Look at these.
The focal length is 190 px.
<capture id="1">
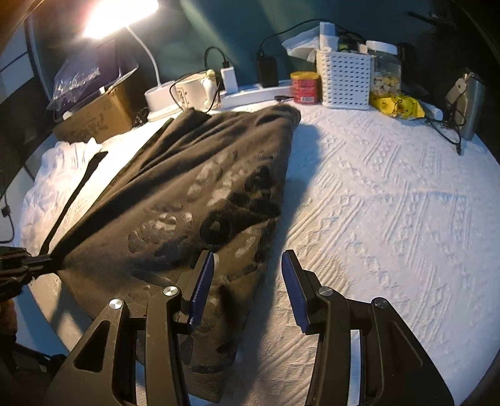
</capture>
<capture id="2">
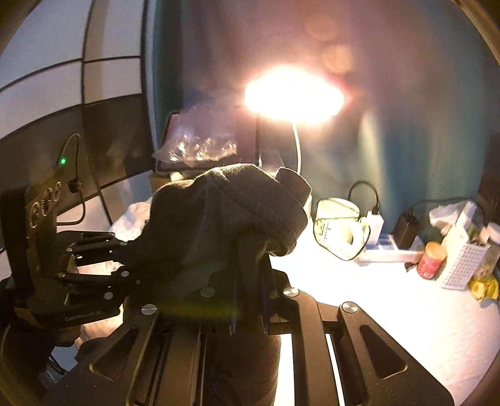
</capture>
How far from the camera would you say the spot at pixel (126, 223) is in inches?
14.8 inches.
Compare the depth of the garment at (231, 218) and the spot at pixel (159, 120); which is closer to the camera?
The garment at (231, 218).
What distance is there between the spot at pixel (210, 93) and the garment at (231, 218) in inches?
18.5 inches.
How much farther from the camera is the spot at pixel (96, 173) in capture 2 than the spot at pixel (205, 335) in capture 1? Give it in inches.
11.4 inches.
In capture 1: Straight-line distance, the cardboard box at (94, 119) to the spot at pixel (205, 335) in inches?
21.4 inches.
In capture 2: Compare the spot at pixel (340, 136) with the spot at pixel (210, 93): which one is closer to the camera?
The spot at pixel (340, 136).
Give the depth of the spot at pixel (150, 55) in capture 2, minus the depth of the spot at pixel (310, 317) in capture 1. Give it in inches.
11.9 inches.
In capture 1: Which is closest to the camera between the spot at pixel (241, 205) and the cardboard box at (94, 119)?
The spot at pixel (241, 205).
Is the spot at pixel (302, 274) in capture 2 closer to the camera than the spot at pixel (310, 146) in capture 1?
No.
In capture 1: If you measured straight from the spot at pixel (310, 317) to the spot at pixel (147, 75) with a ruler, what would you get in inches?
23.1 inches.
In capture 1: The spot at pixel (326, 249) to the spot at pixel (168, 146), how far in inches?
8.8 inches.
